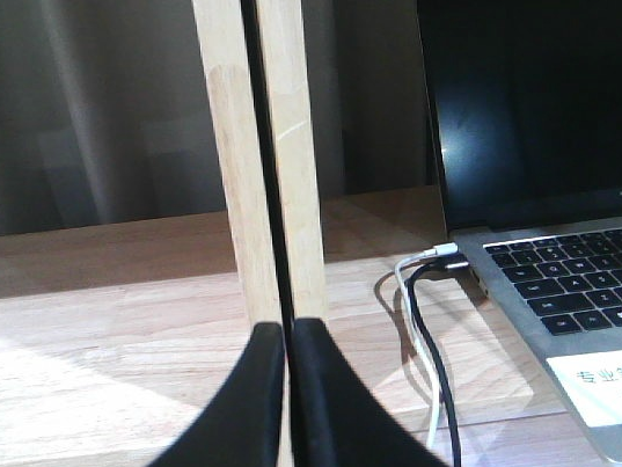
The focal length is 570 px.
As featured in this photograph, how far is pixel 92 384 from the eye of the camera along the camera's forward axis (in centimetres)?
36.4

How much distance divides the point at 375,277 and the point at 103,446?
8.85 inches

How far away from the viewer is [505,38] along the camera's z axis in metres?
0.467

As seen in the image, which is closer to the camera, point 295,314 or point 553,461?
point 295,314

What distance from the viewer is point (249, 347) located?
10.3 cm

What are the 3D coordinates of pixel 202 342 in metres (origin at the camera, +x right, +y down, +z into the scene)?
(-0.074, 0.074, 0.391)

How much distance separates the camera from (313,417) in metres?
0.082

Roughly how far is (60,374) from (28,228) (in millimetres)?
330

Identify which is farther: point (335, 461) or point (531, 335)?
point (531, 335)

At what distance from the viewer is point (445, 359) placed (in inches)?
14.16

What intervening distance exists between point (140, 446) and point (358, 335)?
15.2 cm

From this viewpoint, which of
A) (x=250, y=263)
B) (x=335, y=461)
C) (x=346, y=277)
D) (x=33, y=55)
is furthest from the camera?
(x=33, y=55)

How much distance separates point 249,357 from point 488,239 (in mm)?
384

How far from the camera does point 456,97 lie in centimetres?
46.8

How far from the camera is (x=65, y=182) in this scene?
2.098ft

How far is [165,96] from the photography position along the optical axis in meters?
0.611

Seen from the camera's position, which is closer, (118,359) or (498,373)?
(498,373)

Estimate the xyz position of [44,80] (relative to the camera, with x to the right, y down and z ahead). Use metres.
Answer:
(-0.278, -0.160, 0.588)

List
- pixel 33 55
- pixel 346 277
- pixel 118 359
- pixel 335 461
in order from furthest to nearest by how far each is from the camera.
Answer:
pixel 33 55
pixel 346 277
pixel 118 359
pixel 335 461

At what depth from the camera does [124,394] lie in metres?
0.352

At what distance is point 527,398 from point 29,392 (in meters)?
0.300

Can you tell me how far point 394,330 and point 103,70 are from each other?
0.411m

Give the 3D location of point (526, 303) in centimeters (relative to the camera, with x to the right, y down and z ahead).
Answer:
(14.0, 4.5, 38.4)
